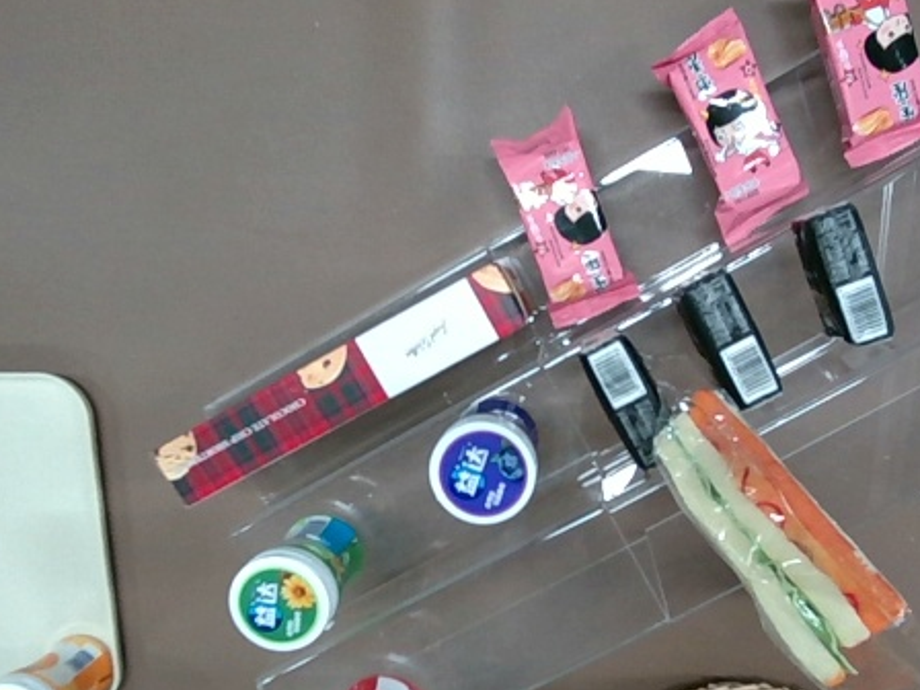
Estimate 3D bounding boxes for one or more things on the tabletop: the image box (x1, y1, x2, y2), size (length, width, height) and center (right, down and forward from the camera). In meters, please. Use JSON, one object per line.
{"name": "white plastic container", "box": [228, 515, 363, 651], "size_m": [0.058, 0.053, 0.169], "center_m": [-0.083, 0.131, 0.509]}

